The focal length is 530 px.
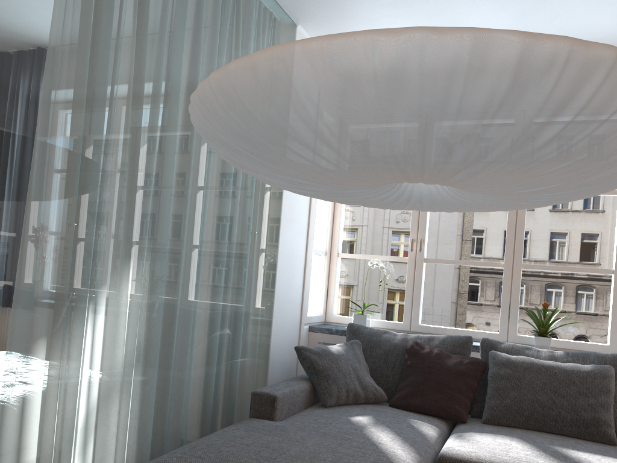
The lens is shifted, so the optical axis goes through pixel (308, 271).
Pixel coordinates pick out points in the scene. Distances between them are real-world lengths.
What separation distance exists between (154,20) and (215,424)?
6.49ft

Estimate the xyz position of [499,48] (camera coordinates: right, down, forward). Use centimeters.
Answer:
(35, -41, 99)

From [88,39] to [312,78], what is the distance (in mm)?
1195

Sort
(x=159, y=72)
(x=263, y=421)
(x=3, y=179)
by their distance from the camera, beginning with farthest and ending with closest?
1. (x=263, y=421)
2. (x=159, y=72)
3. (x=3, y=179)

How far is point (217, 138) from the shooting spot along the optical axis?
1518 millimetres

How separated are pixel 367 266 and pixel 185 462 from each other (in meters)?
62.0

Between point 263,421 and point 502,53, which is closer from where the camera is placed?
point 502,53

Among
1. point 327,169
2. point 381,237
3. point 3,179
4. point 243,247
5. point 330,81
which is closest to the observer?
point 330,81

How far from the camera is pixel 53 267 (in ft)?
5.99

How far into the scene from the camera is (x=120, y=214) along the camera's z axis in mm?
2104

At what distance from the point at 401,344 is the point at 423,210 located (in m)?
1.58

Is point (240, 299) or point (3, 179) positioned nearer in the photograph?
point (3, 179)

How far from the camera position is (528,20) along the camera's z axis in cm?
316

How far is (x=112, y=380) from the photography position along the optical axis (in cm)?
213

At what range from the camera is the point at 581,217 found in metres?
52.6

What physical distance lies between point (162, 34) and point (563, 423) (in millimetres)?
2714

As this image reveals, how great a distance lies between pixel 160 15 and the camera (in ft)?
7.34

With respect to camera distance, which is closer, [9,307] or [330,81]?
[330,81]

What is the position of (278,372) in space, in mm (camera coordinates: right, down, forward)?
(-203, 674, 3550)

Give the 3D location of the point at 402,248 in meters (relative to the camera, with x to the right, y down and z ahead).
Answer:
(10.93, -2.65, 61.73)

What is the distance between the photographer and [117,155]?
206 centimetres

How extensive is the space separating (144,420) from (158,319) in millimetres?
443

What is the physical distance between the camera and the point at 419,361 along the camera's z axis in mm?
3217
